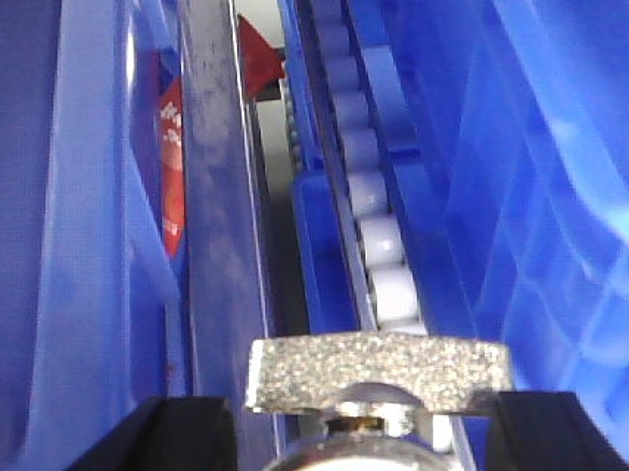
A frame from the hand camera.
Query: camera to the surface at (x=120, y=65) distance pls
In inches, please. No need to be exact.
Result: 9 in
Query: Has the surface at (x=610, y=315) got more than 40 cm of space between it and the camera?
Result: No
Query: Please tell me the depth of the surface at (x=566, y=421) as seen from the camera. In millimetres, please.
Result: 97 mm
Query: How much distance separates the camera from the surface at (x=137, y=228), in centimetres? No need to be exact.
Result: 25 cm
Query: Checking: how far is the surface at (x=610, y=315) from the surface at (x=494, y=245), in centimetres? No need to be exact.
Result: 10 cm
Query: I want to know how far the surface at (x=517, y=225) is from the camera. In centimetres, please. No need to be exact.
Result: 28 cm
